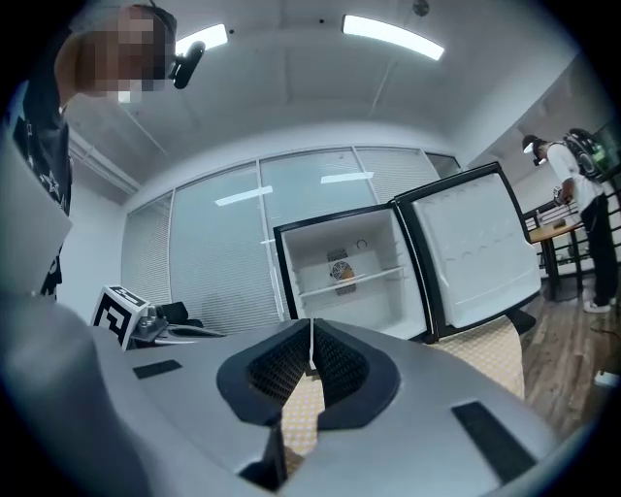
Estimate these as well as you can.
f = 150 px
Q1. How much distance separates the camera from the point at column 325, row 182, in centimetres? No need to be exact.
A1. 136

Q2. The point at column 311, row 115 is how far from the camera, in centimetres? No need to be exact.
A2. 160

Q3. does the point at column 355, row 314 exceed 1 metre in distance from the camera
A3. No.

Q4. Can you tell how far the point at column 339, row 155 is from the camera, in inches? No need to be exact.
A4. 57

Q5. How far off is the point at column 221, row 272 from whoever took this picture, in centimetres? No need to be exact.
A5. 115

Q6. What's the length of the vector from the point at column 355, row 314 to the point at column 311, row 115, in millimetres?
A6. 2348

